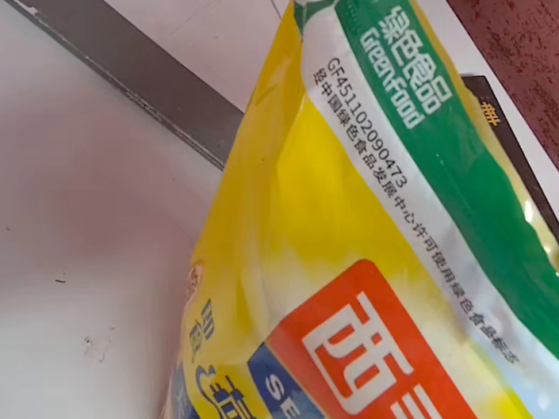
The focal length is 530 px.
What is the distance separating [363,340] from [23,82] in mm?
321

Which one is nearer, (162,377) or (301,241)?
(301,241)

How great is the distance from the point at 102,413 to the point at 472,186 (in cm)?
26.2

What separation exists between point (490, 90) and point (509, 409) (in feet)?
1.581

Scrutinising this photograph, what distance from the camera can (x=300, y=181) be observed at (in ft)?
0.499

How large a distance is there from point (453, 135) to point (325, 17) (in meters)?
0.051

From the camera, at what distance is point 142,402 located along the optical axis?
0.330m

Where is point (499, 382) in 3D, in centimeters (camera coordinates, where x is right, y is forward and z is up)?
(5.3, 12.4, -3.9)

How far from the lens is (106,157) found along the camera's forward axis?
1.254 ft

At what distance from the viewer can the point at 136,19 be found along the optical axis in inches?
16.61

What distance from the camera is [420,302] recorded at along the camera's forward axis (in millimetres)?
132

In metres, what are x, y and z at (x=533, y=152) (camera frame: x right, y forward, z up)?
(0.278, 0.539, 0.057)

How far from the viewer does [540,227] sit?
0.389 feet

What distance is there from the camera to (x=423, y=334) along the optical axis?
0.133 m

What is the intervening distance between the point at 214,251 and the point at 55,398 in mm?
164

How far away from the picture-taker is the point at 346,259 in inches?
5.70

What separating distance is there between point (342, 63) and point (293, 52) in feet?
0.077

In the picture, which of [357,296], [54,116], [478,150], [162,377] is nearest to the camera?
[478,150]

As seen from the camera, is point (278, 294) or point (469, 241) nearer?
point (469, 241)

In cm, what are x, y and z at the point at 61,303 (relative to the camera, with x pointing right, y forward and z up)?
(-11.5, 33.7, -4.7)

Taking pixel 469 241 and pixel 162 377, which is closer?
pixel 469 241

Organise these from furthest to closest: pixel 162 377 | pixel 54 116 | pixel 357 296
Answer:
pixel 54 116 > pixel 162 377 > pixel 357 296

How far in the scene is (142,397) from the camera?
1.084 ft
